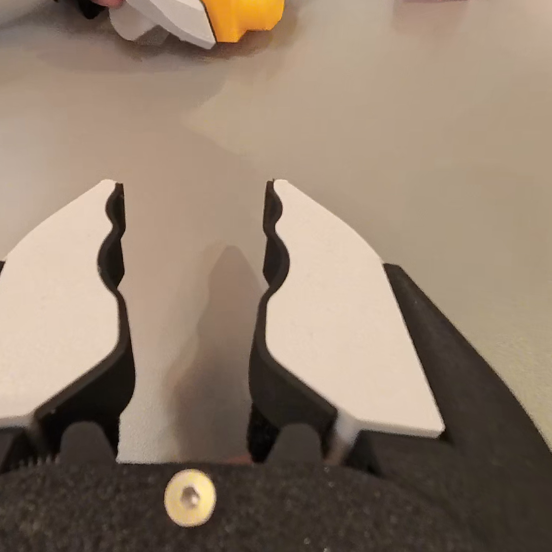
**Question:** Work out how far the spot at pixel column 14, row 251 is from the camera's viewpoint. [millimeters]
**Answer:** roughly 84 millimeters

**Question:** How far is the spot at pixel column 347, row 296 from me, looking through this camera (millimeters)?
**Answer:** roughly 89 millimeters

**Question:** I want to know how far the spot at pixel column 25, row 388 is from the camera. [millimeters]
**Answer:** roughly 62 millimeters

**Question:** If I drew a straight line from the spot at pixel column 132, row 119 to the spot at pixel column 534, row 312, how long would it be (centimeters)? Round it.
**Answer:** roughly 20 centimeters

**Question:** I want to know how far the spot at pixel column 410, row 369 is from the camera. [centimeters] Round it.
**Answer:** roughly 8 centimeters

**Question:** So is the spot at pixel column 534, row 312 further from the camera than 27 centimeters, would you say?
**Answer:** no

